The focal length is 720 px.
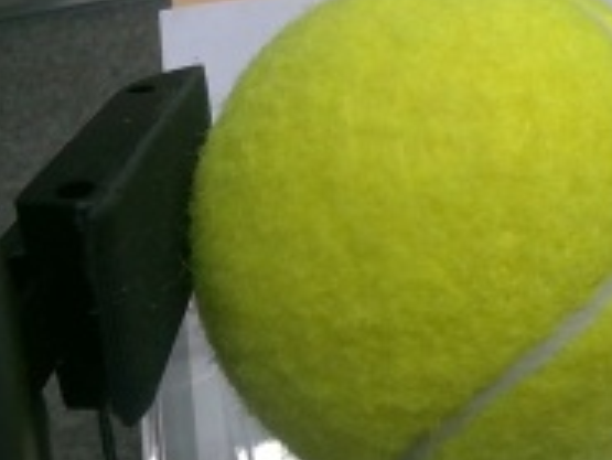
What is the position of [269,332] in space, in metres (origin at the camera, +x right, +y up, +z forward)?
(-0.004, -0.012, 0.088)

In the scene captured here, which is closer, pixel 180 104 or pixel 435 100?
pixel 435 100

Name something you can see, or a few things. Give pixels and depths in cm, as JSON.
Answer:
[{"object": "ball", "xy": [464, 236], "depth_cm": 7.6}]

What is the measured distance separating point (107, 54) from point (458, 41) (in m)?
1.225

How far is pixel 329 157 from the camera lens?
0.083 metres

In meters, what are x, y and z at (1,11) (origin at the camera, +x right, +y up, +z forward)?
(-0.513, 0.375, 1.277)

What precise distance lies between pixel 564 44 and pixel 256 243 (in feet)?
0.144

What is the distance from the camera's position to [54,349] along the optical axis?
0.086 metres

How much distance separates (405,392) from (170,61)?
22.5cm

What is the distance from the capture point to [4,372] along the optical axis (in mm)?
66

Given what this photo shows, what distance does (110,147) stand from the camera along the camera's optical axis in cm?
8.9

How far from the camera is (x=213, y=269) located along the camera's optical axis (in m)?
0.094

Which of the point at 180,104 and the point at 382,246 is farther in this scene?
the point at 180,104

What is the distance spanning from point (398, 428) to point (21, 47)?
4.277 feet

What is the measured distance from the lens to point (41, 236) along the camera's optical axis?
0.265 feet

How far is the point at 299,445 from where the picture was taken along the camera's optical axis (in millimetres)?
92

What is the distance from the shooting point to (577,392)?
0.077 metres
